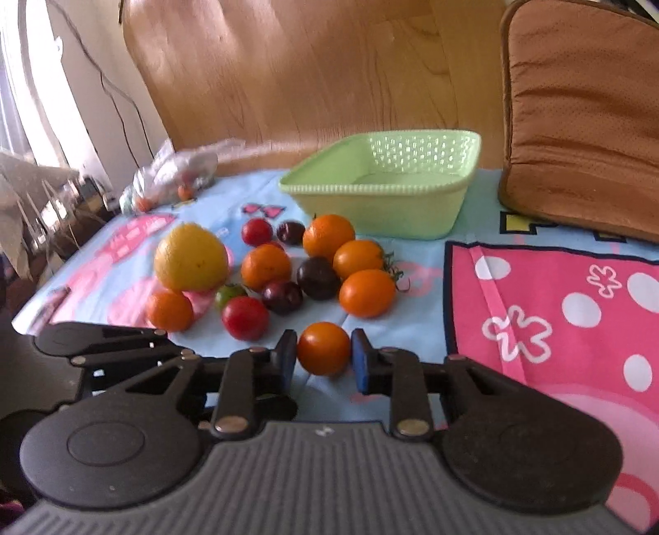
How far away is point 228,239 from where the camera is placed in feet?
1.098

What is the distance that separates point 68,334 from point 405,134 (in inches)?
14.92

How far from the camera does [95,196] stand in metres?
0.668

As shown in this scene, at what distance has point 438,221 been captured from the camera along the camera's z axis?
217 mm

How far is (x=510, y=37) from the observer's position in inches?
9.03

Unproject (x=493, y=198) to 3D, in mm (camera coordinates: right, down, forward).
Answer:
(168, -64, 263)

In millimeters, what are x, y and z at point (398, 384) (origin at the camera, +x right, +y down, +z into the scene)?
(20, 31, 74)

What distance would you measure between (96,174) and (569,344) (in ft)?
3.457

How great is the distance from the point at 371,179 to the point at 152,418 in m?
0.354

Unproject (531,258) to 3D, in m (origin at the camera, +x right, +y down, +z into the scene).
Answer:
(0.151, -0.004, 0.184)

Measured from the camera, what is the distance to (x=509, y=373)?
127mm

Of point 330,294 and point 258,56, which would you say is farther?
point 258,56

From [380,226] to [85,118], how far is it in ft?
2.819

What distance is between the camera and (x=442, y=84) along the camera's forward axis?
32.8 cm

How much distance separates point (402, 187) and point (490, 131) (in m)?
0.245

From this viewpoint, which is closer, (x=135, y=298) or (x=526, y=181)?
(x=526, y=181)

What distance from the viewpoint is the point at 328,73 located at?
389mm

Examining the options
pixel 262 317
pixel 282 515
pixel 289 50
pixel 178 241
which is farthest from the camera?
pixel 289 50

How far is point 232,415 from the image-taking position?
60 mm

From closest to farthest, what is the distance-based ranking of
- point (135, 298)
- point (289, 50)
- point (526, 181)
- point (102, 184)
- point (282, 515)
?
point (282, 515)
point (526, 181)
point (135, 298)
point (289, 50)
point (102, 184)

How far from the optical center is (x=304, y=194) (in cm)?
25.2

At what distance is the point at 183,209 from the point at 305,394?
428 millimetres

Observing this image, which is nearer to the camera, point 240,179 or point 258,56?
point 258,56
